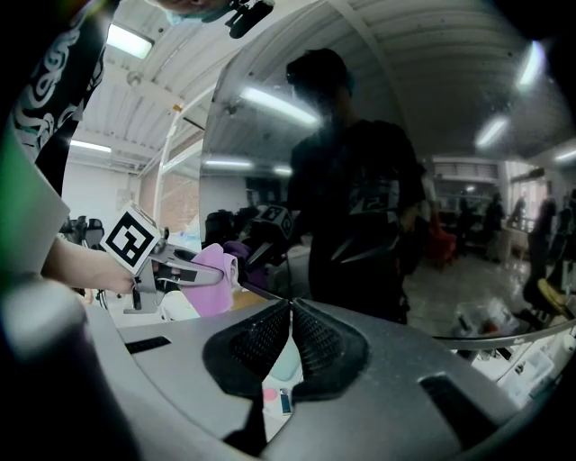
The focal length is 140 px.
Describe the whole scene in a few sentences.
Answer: A gripper with two dark textured fingers points toward a large, glossy dark surface that reflects a person and a big room with ceiling lights. To the left, another gripper with a black-and-white square marker is near a purple cloth. Part of a person in a black top with a white pattern shows at the upper left.
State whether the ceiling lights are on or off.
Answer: They are on.
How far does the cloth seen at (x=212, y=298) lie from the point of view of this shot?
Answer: I'd estimate 20.4 cm.
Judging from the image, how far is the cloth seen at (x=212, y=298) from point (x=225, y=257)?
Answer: 7.8 cm
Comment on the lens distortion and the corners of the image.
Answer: The view has strong wide-angle distortion, and the corners are dark.
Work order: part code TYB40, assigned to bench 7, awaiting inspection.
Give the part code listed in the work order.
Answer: TYB40
